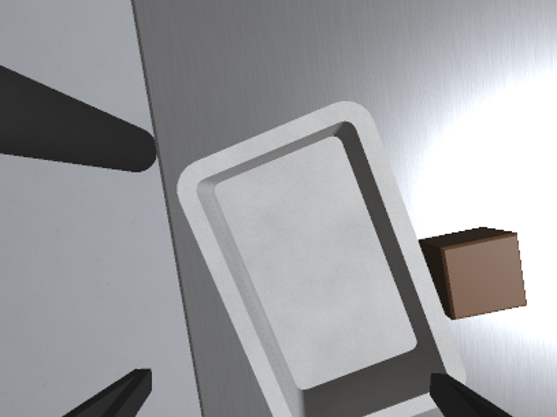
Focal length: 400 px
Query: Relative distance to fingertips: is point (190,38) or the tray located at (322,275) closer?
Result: It's the tray located at (322,275) that's closer.
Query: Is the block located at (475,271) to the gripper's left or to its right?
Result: Confirmed: right.
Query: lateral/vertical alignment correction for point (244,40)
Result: About 1.8cm to the left and 11.3cm up.
